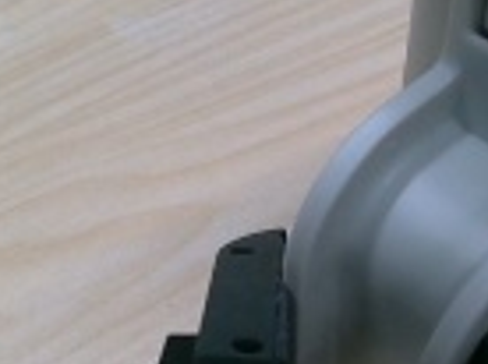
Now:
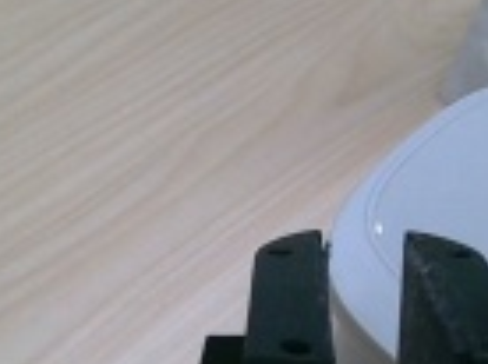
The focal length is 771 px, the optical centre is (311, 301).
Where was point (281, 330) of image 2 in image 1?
on the gripper
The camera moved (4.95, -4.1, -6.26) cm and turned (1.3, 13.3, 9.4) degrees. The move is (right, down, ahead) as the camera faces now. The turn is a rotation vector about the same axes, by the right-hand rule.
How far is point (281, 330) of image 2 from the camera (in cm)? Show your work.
Match in image 1: it moves with the camera, so can't triangulate
Depth ≈ 8.4 cm
